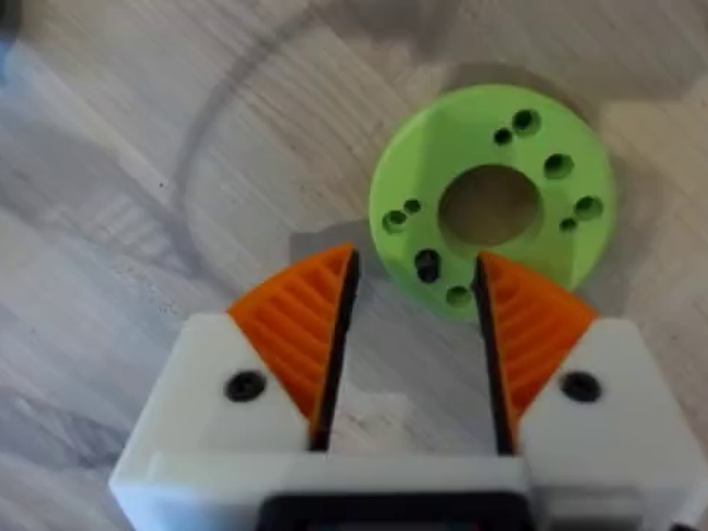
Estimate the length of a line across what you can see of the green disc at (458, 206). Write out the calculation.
Physical size ≈ 8.7 cm
Edge pixels: (372, 233), (608, 161)
Size in the image = √((608 − 372)² + (233 − 161)²) = 247 px
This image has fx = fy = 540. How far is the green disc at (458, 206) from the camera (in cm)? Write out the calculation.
Depth = focal length × physical size ÷ size in the image = 540 × 8.7 ÷ 247 = 19.0 cm
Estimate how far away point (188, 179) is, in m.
0.221
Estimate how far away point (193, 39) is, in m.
0.201
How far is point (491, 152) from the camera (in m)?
0.187
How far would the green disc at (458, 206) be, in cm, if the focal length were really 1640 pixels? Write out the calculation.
Depth = focal length × physical size ÷ size in the image = 1640 × 8.7 ÷ 247 = 57.8 cm
